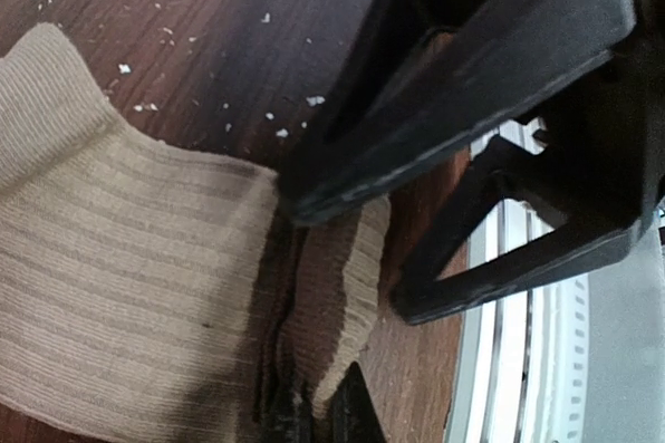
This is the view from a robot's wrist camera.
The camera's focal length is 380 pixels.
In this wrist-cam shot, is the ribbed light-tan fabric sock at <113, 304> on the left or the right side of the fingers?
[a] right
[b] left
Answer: b
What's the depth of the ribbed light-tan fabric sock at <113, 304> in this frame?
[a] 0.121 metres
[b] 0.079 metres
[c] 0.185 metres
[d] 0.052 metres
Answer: b
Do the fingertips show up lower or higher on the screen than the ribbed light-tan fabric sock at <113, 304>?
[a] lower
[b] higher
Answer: a
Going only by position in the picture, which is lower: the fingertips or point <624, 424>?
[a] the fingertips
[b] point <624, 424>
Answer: b
